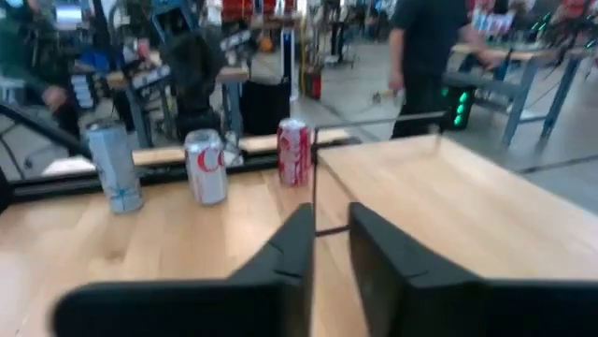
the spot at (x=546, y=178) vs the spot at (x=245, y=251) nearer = spot at (x=245, y=251)
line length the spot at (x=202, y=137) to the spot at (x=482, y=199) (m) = 0.41
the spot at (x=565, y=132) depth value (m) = 3.21
